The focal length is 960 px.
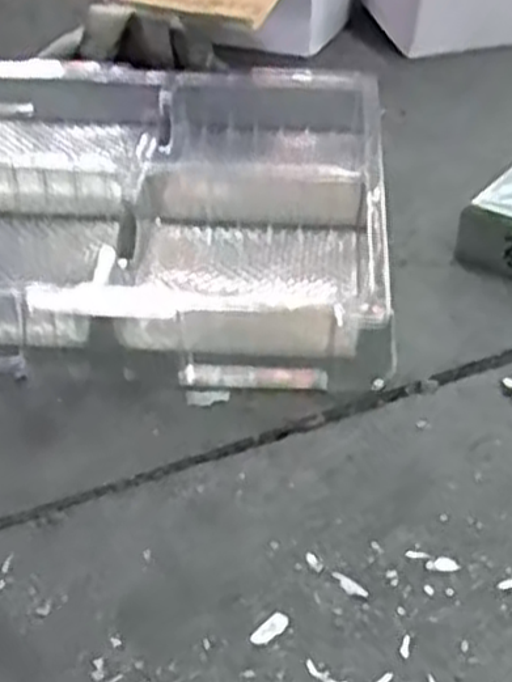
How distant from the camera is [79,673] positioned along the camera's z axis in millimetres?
375

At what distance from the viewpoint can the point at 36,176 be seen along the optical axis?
0.647 meters

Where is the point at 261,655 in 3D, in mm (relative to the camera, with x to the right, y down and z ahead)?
(2, 126, 381)

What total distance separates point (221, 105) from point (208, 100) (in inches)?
0.42

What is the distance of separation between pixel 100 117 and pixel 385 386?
1.257ft

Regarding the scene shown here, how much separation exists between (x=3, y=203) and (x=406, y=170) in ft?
0.939

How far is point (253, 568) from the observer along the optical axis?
16.31 inches

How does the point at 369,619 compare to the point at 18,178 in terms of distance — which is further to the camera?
the point at 18,178

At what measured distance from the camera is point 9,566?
0.414 meters

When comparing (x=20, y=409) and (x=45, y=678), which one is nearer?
(x=45, y=678)

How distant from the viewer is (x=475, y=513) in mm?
442

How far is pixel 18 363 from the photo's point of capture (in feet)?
1.698

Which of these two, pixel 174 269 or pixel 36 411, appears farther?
pixel 174 269

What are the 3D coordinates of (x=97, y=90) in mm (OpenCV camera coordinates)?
(-123, -193, 755)

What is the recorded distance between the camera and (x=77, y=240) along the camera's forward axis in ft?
2.145

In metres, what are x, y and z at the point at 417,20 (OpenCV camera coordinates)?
(0.141, -0.280, 0.855)

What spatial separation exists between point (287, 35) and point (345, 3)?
0.101 meters

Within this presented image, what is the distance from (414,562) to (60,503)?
164mm

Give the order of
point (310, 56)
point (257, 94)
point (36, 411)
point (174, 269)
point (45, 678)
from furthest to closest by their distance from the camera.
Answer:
point (310, 56) → point (257, 94) → point (174, 269) → point (36, 411) → point (45, 678)

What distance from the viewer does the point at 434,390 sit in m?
0.507

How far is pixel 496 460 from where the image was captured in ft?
1.541

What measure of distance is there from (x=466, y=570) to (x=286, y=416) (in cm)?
12.3

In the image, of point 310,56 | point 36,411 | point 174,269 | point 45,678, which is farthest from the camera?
point 310,56
